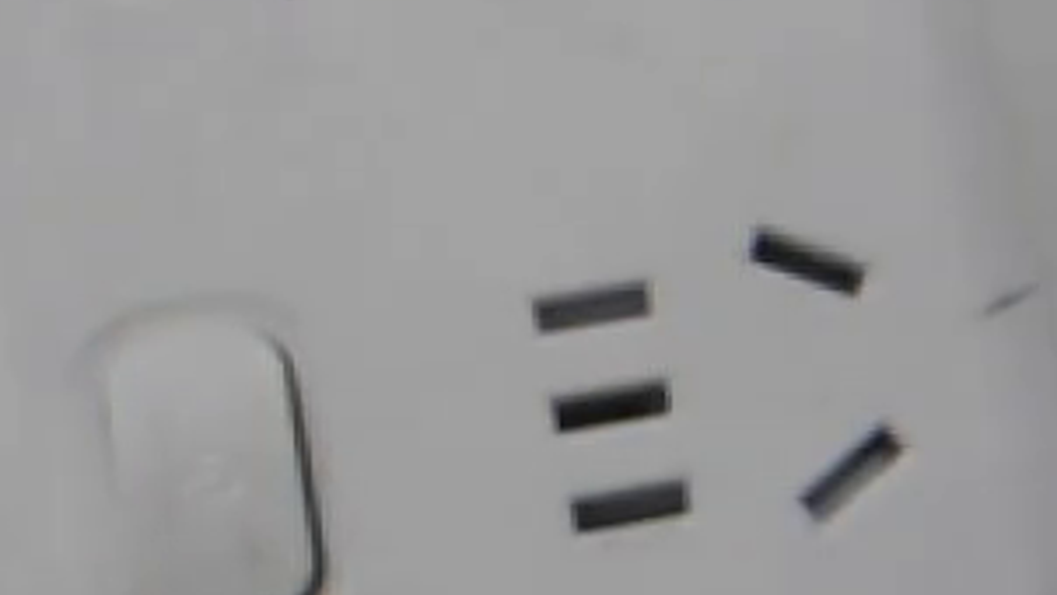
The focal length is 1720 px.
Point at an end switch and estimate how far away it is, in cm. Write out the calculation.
Pixel: (215, 474)
Endpoints: (115, 487), (306, 463)
Span in pixels = sqrt((306 - 115)^2 + (487 - 463)^2) = 193 px
Real span: about 1.1 cm
Depth = focal length * real span / span in pixels = 1720 * 1.1 / 193 = 9.8 cm
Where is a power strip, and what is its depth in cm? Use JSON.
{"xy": [533, 253], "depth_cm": 10.7}
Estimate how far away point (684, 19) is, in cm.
11.0
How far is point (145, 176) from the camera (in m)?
0.105
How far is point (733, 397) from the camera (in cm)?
10.6
